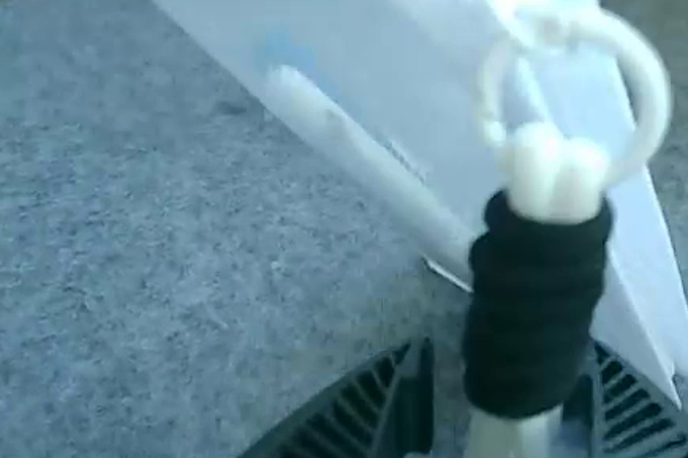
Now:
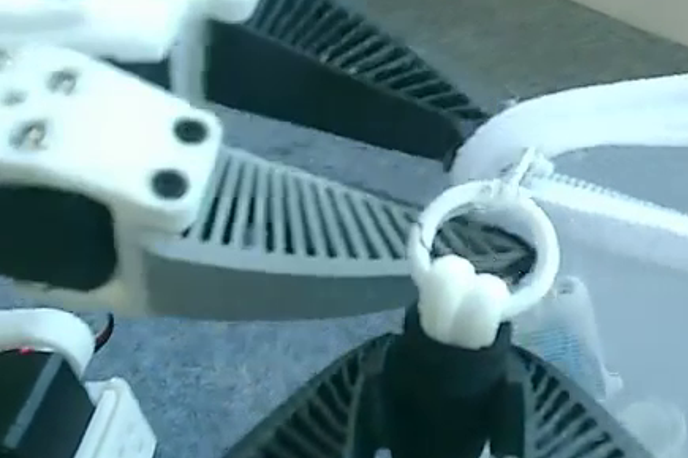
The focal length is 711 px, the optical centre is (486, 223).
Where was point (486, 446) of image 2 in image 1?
on the gripper
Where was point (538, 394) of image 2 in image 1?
on the gripper
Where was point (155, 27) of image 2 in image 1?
out of view
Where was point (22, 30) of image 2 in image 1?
out of view
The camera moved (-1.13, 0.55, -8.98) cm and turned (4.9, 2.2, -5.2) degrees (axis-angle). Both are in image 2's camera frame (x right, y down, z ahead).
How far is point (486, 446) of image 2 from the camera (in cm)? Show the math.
In image 1: it moves with the camera, so can't triangulate
Depth ≈ 12.2 cm
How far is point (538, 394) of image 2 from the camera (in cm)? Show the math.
In image 1: it moves with the camera, so can't triangulate
Depth ≈ 11.2 cm
